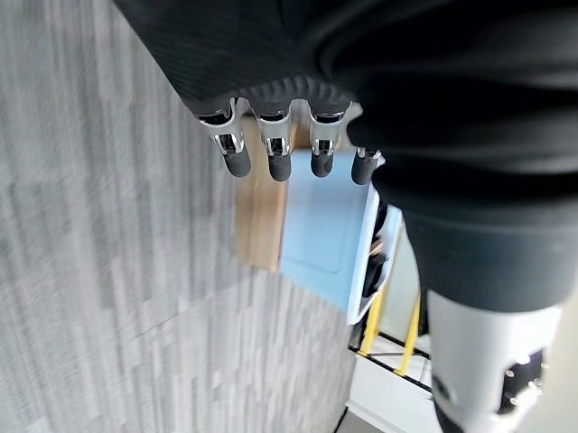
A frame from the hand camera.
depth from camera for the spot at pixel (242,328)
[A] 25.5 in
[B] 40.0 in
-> [B]
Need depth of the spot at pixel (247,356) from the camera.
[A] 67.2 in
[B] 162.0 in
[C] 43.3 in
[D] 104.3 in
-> [C]
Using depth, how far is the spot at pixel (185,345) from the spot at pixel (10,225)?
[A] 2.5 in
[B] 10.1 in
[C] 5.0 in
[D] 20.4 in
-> [D]
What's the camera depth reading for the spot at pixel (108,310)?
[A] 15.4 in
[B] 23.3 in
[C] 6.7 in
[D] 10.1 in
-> [B]
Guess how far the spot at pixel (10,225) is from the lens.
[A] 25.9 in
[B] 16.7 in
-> [B]
